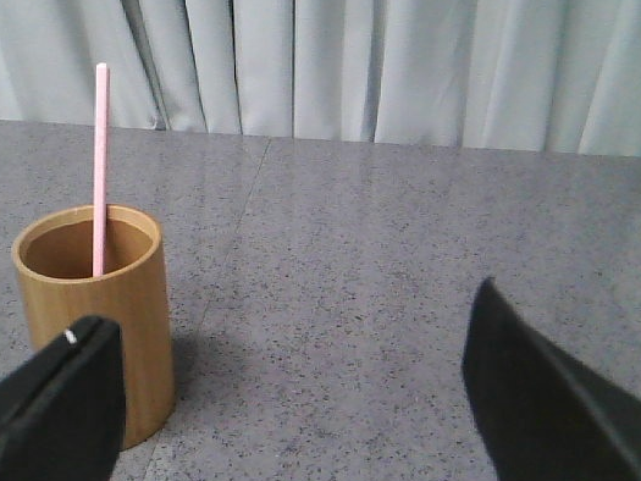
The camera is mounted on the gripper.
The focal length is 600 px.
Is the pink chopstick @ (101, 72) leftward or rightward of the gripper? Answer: I'd say left.
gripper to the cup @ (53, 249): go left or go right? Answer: I'm going with left.
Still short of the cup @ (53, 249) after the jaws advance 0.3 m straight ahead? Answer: No.
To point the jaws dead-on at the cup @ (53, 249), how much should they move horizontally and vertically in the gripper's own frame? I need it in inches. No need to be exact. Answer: Shift 6 in left and 4 in down.
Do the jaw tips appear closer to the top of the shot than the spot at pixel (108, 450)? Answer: Yes.
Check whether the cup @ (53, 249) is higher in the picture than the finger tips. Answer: Yes.
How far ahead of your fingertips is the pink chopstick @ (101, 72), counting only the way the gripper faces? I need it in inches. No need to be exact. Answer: The pink chopstick @ (101, 72) is 11 in ahead.
